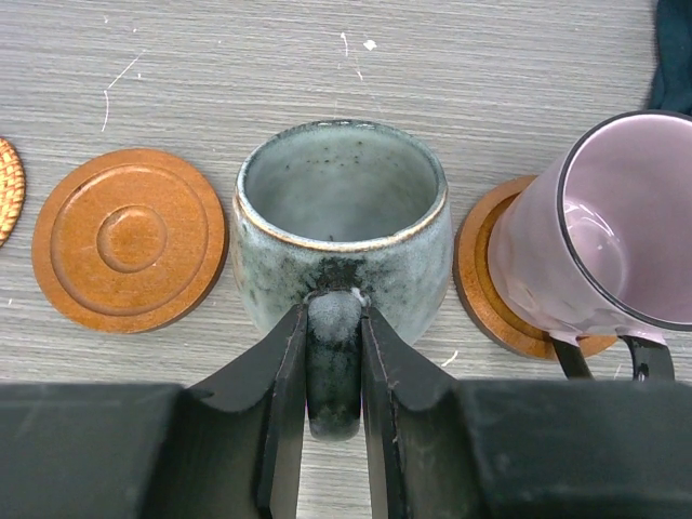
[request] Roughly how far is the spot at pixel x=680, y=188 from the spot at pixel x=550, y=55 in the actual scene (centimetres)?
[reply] 14.4 centimetres
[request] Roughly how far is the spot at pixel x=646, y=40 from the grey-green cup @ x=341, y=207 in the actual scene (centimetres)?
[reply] 27.0 centimetres
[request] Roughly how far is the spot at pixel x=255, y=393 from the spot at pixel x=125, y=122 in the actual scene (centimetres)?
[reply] 25.5 centimetres
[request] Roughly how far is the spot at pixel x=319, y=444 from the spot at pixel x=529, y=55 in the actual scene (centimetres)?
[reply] 28.3 centimetres
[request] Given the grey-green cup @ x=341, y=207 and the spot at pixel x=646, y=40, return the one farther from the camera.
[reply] the spot at pixel x=646, y=40
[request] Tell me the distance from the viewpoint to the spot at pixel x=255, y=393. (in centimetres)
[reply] 7.4 centimetres
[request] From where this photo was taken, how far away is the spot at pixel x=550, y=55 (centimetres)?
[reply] 28.6 centimetres
